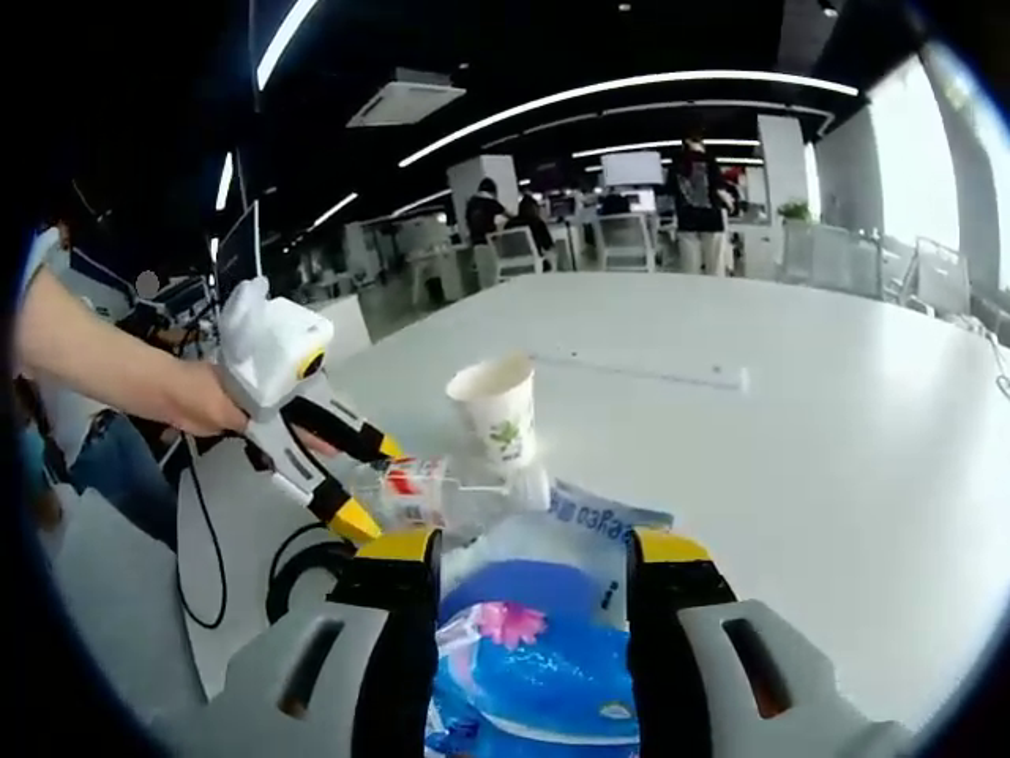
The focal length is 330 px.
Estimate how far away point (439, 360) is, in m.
0.542
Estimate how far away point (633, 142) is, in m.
3.989
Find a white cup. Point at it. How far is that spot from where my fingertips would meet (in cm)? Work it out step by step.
Where the fingertips would meet: at (554, 521), depth ≈ 12.8 cm
White cup: at (482, 387), depth ≈ 29.2 cm
Forward = object depth - fingertip depth = 29.2 - 12.8 = 16.4 cm
Right of the fingertips ≈ -5.0 cm
Down from the fingertips ≈ -5.3 cm
Distance = sqrt(forward^2 + right^2 + down^2) = sqrt(16.4^2 + (-5.0)^2 + (-5.3)^2) = 17.9 cm
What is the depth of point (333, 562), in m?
0.204
